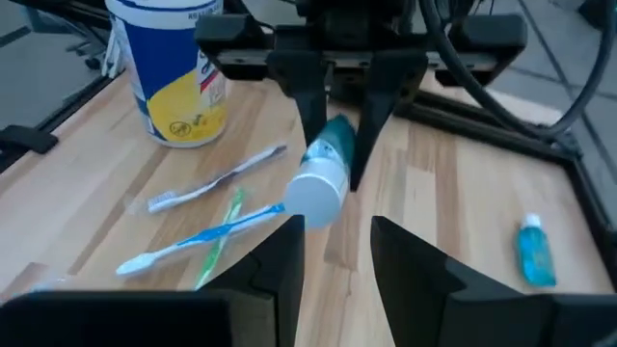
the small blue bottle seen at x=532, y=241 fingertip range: 0.391 m
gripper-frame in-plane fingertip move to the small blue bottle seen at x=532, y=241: right 0.268 m / down 0.158 m
